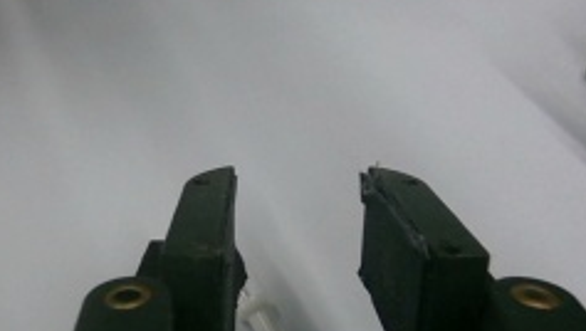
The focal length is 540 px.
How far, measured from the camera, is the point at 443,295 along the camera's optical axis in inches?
2.88

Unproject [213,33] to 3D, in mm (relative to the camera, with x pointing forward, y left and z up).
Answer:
(188, 28, 46)

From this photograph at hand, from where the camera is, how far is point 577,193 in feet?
0.498

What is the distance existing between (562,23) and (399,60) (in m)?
0.061

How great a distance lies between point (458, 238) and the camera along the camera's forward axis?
7.6 centimetres

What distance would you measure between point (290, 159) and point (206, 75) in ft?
0.145

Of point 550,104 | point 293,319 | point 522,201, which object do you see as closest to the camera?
point 293,319

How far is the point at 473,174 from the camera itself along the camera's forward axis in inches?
6.10

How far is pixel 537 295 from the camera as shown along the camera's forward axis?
0.071 metres

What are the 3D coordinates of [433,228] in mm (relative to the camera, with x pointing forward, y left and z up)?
(79, -20, -9)

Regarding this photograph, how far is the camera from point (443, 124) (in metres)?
0.165

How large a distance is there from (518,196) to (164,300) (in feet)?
0.376

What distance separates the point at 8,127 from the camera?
0.535 ft

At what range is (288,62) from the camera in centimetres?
18.0

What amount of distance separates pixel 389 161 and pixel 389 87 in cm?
2.9

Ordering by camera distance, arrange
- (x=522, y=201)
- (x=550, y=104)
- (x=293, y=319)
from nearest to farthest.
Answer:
(x=293, y=319) → (x=522, y=201) → (x=550, y=104)

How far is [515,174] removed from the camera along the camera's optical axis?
155mm

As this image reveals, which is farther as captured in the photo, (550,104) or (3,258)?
(550,104)

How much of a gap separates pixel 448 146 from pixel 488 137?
0.013 metres

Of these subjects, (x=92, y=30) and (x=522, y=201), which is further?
(x=92, y=30)

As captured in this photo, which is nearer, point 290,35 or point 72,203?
point 72,203

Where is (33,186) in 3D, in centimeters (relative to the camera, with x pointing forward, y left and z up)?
(15.1, 7.5, -0.6)
